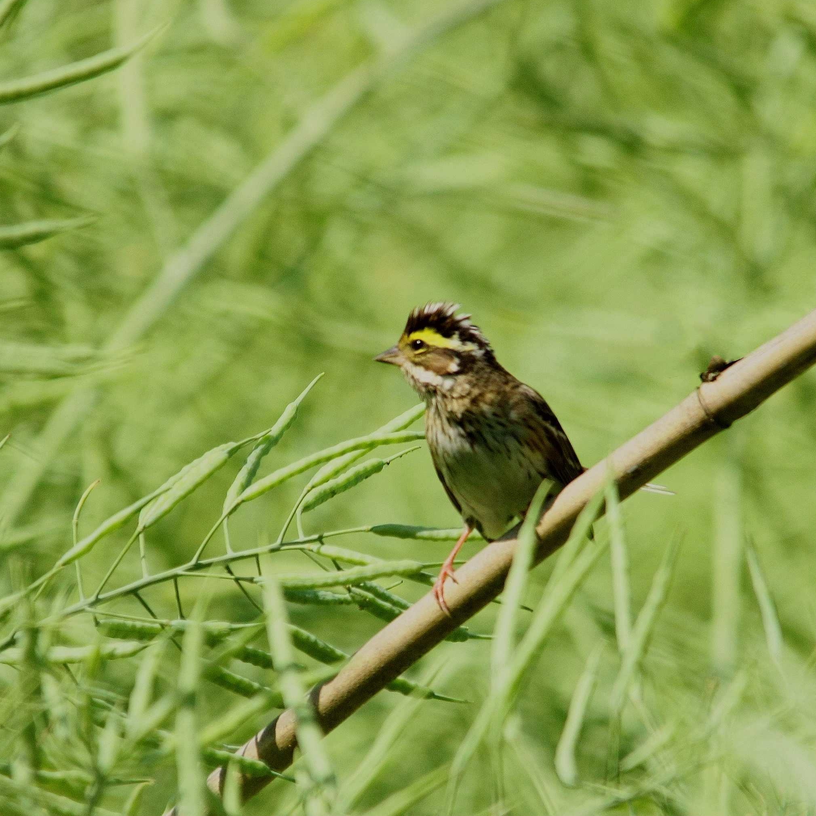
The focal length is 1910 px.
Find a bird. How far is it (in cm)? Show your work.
Position in the image: (479, 427)
Edges: (432, 304), (514, 519)
Span in pixels = sqrt((514 - 432)^2 + (519 - 304)^2) = 230 px
Real span: about 9.3 cm
Distance = focal length * real span / span in pixels = 1910 * 9.3 / 230 = 77.2 cm
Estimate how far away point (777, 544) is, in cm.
79.2
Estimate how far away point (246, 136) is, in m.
0.90
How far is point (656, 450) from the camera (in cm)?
46.6
